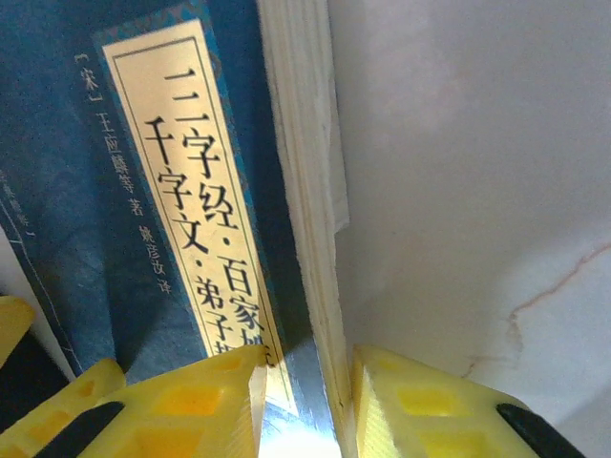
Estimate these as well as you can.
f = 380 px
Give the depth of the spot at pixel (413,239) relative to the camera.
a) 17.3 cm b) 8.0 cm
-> b)
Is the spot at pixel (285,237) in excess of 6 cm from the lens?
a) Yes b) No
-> a)
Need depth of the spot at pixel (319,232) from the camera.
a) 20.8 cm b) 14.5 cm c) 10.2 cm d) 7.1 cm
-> d)
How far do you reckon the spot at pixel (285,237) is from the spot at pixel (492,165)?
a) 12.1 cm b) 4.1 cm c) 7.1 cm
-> b)
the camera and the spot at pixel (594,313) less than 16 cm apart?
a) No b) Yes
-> b)
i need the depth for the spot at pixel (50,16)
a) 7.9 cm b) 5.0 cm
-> a)
